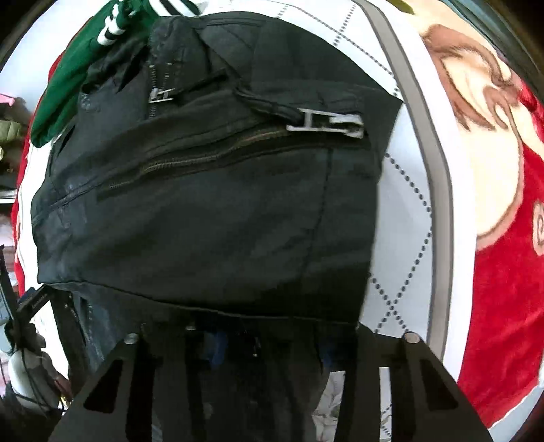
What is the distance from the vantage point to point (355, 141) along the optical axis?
0.340 ft

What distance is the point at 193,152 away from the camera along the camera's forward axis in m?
0.112

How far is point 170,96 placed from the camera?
5.17 inches

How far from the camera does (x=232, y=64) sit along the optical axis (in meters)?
0.122

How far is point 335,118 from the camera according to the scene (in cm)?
10.1

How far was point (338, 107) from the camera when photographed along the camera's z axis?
105 mm

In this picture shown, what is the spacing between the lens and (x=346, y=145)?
0.341ft
